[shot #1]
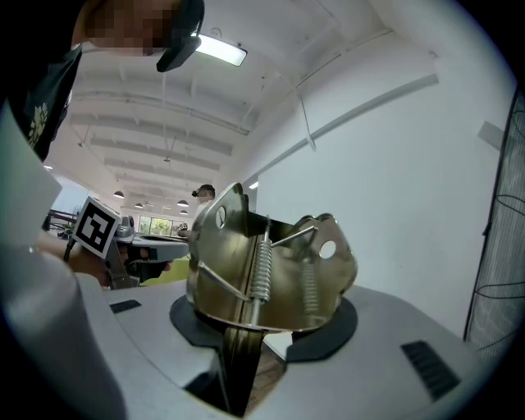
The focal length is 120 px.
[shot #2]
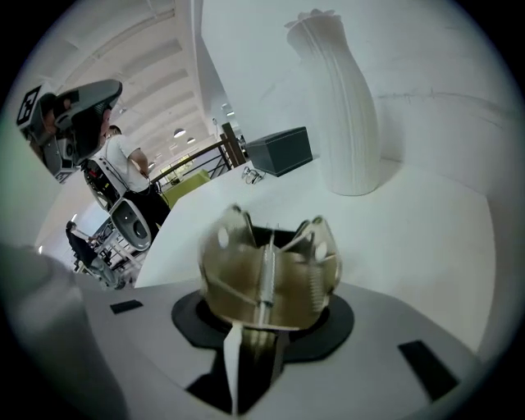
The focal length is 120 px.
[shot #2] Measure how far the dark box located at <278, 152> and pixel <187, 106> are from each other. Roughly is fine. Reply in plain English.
Taking depth into account, the dark box located at <278, 152> and pixel <187, 106> are 5.9 m apart.
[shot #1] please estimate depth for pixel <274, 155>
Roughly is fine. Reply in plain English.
As far as I can tell, pixel <274, 155> is 1.5 m from the camera.
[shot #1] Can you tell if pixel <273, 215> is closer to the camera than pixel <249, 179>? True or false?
true
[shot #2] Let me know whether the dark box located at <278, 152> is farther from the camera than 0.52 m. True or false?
false
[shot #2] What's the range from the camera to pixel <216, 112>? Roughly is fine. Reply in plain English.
Pixel <216, 112> is at a depth of 3.1 m.
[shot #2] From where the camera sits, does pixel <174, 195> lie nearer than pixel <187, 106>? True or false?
true
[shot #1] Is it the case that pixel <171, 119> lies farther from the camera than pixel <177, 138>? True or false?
false
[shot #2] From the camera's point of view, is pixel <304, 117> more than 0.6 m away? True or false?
false
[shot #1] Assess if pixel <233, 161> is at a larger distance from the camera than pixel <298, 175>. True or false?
true
